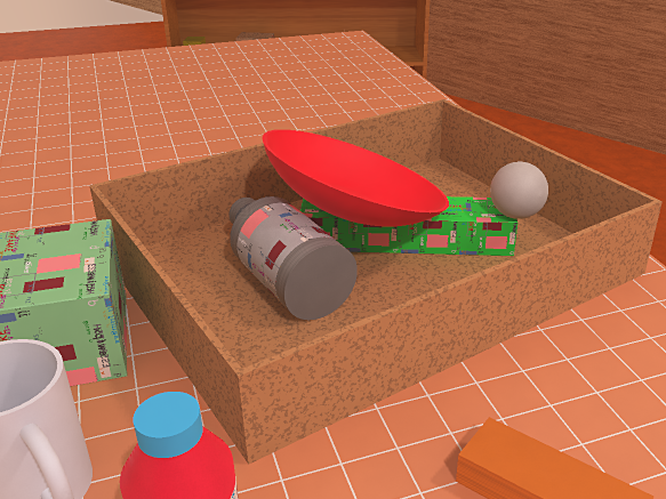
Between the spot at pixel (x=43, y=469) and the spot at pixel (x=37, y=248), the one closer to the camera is the spot at pixel (x=43, y=469).
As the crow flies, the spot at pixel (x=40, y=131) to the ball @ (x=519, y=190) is 63.4 centimeters.
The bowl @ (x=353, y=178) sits 71.2 centimeters from the camera.
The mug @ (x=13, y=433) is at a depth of 40.7 centimeters.
